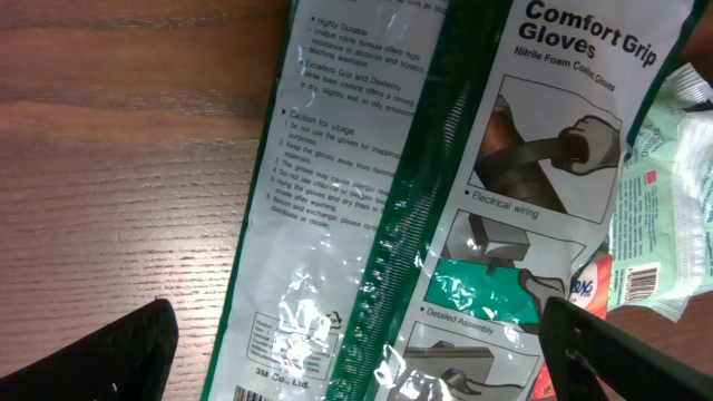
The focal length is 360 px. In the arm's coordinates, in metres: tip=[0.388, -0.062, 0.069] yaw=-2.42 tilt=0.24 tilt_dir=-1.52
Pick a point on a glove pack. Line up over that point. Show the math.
Glove pack: pixel (447, 201)
Going straight down, the gripper lands at: (336, 264)
Error right in the image ≈ 0.039 m
Error up in the image ≈ 0.026 m
Image right, in the arm's axes = (cos(yaw), sin(yaw)) = (cos(-2.42), sin(-2.42)) = (-0.751, -0.661)
Image up, in the arm's axes = (-sin(yaw), cos(yaw)) = (0.661, -0.751)
Move = error right · image right + error up · image up = 0.039 · (-0.751, -0.661) + 0.026 · (0.661, -0.751) = (-0.012, -0.045) m
Goal = tip + move = (0.388, -0.062) + (-0.012, -0.045) = (0.376, -0.107) m
Length of the move = √((-0.012)² + (-0.045)²) = 0.047 m
Lined up to begin with (within 0.02 m)? 0.047 ≥ 0.02, so no
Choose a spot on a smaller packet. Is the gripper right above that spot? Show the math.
Smaller packet: pixel (658, 256)
Going straight down, the gripper lands at: (336, 264)
Error right in the image ≈ 0.157 m
Error up in the image ≈ -0.011 m (measured parallel to the ground, though from here the point appears above the landing spot)
Image right, in the arm's axes = (cos(yaw), sin(yaw)) = (cos(-2.42), sin(-2.42)) = (-0.751, -0.661)
Image up, in the arm's axes = (-sin(yaw), cos(yaw)) = (0.661, -0.751)
Move = error right · image right + error up · image up = 0.157 · (-0.751, -0.661) + (-0.011) · (0.661, -0.751) = (-0.125, -0.096) m
Goal = tip + move = (0.388, -0.062) + (-0.125, -0.096) = (0.263, -0.158) m
Length of the move = √((-0.125)² + (-0.096)²) = 0.158 m
Lined up (within 0.02 m)? 0.158 ≥ 0.02, so no
